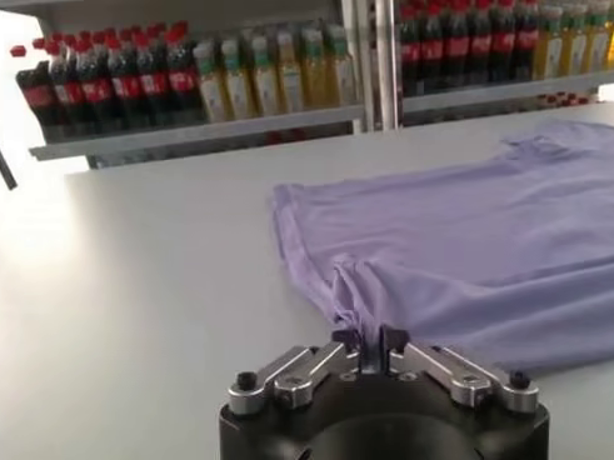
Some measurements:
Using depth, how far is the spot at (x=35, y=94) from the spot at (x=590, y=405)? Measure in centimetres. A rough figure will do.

128 centimetres.

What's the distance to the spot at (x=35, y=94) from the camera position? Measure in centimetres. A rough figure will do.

109 centimetres.

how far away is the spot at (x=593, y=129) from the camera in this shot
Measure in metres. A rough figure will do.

0.56 metres.

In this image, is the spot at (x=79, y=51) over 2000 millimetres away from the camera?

No.

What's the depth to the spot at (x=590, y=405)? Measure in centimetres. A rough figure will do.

20 centimetres.

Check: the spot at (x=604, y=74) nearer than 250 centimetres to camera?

Yes.

